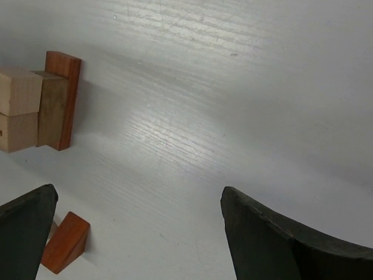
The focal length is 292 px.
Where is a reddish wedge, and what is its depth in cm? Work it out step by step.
Location: (64, 242)
Edge pixels: (51, 270), (82, 219)
Apparent size = √((82 - 51)² + (270 - 219)²) = 60 px
True size ≈ 5.9 cm
Distance from the camera = focal length × true size / apparent size = 292 × 5.9 / 60 = 28.7 cm
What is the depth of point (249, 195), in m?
0.220
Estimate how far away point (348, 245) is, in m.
0.076
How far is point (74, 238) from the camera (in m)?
0.305
